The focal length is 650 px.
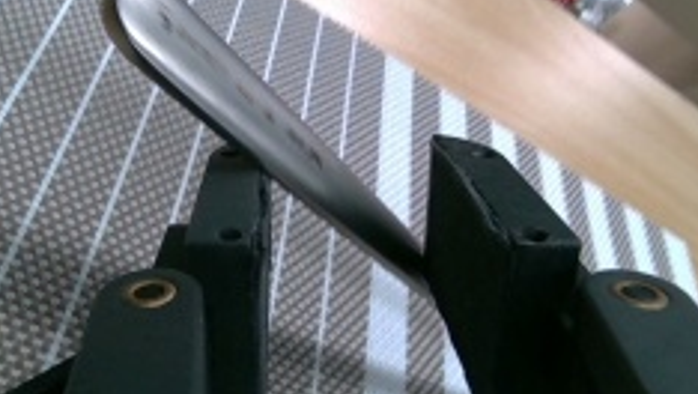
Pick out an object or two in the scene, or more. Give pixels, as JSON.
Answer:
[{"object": "fork", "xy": [243, 105]}]

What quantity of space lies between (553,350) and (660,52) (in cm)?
216.8

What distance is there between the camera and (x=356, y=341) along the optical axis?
14.8cm

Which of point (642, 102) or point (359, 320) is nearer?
point (359, 320)

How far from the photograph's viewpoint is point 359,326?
0.15m

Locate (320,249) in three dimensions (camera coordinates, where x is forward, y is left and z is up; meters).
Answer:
(0.154, 0.007, -0.012)

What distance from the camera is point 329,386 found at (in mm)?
139

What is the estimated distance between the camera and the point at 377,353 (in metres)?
0.15

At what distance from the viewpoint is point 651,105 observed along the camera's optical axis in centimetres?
32.9

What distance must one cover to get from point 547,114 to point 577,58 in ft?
0.20

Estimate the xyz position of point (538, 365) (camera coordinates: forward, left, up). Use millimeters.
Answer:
(85, -23, -21)

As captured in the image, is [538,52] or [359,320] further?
[538,52]

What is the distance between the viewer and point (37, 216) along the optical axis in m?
0.12

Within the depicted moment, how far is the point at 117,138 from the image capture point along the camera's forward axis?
135 mm

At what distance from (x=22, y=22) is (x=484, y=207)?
0.11 meters

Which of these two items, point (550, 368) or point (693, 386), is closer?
point (693, 386)

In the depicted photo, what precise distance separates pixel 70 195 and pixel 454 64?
15.4cm

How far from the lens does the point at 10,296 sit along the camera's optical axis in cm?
10.8
